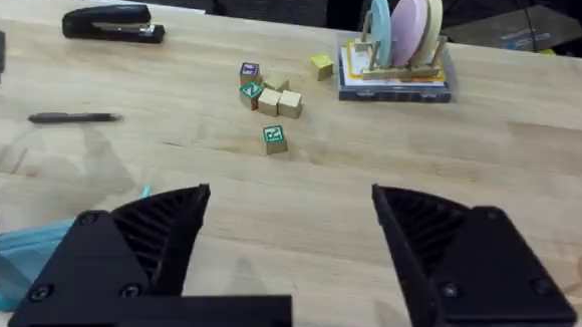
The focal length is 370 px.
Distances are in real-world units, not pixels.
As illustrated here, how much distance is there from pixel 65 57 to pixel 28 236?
1.311 ft

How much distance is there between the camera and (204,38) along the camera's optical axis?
696 millimetres

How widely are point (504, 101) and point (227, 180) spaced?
0.480 m

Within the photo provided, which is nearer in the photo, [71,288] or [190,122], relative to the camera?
[71,288]

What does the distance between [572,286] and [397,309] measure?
0.226 metres

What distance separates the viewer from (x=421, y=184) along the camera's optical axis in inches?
21.11

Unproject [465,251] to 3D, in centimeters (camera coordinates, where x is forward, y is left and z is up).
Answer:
(12.1, -5.7, -2.9)

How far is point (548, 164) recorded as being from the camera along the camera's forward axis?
55.9 cm

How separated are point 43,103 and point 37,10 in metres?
0.267

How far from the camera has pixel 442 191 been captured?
531 mm

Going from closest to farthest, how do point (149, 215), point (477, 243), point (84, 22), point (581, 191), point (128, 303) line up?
1. point (128, 303)
2. point (477, 243)
3. point (149, 215)
4. point (581, 191)
5. point (84, 22)

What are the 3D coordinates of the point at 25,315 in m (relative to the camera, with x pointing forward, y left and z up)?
(0.100, 0.073, -0.042)

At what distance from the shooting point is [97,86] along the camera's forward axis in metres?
0.625

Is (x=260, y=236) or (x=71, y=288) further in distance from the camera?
(x=260, y=236)

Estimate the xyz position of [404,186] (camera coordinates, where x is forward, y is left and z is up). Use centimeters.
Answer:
(53.3, -16.4, -3.3)

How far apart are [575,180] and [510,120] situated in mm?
126

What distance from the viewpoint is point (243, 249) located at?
18.92 inches

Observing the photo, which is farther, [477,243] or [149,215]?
[149,215]

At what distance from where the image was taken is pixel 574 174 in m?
0.552

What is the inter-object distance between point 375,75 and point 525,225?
0.998ft

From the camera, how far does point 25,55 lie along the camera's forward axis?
2.172 ft

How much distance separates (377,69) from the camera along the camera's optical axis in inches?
23.15

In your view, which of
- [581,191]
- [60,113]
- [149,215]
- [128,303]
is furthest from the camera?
[60,113]
